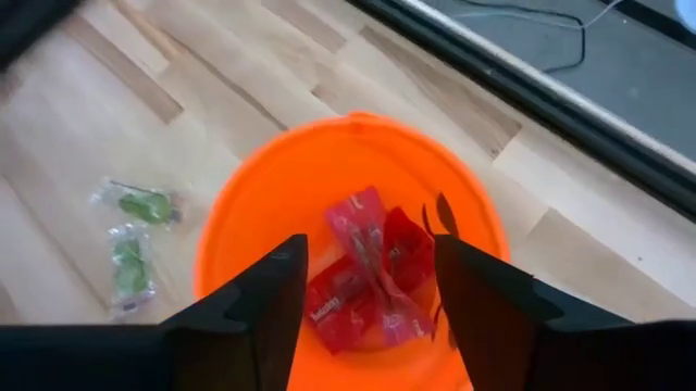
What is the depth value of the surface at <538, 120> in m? 0.284m, roughly.
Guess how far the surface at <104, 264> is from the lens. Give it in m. I'd estimate 0.300m.
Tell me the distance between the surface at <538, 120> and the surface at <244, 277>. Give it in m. My estimate is 0.285m.
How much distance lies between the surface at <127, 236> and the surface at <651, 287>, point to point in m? approx 0.407m
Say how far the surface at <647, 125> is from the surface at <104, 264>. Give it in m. Somewhere around 1.441m.
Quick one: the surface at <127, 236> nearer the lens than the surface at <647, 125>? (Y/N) Y
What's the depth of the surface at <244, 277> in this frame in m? I'd estimate 0.075m.
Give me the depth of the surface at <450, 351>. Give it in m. Depth: 0.182m.
